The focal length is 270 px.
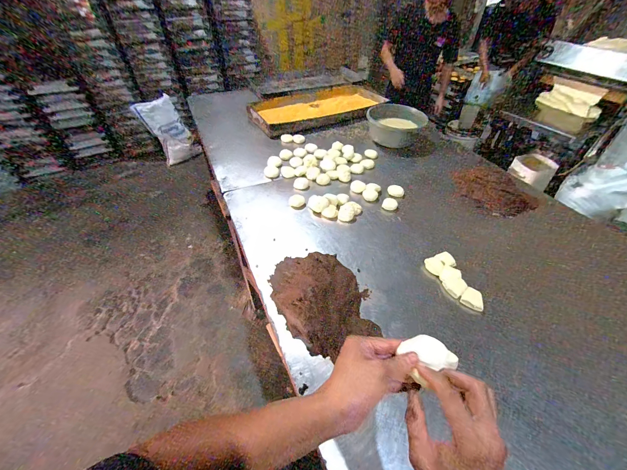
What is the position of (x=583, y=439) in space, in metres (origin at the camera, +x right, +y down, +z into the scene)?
(0.477, 0.362, 0.477)

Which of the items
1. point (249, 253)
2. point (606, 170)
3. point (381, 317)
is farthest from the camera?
point (606, 170)

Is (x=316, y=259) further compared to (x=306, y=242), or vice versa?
(x=306, y=242)

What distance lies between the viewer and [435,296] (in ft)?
2.476

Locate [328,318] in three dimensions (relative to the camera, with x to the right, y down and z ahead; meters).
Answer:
(0.036, 0.203, 0.656)

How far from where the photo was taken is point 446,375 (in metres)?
0.298

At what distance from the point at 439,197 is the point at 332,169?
0.448 metres

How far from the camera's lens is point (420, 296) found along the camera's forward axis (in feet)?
2.492

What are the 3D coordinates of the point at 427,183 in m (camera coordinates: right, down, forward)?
(0.471, -0.214, 1.118)

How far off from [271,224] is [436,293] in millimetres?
570

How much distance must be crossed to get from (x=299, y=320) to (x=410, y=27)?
93.02 inches

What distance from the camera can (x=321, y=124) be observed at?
1.501 meters

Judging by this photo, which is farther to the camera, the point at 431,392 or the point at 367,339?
the point at 367,339

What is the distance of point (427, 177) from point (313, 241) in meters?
0.612

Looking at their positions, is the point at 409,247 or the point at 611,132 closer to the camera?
the point at 409,247

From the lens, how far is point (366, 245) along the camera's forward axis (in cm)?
89.0

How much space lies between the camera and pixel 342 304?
26.55 inches

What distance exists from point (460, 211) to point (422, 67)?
5.372 ft

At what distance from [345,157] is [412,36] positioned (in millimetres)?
1508

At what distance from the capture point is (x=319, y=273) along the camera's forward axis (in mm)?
677

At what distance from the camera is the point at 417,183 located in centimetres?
112.0

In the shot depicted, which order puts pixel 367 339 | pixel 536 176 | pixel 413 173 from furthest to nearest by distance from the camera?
pixel 536 176 → pixel 413 173 → pixel 367 339

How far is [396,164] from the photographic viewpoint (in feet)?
3.992
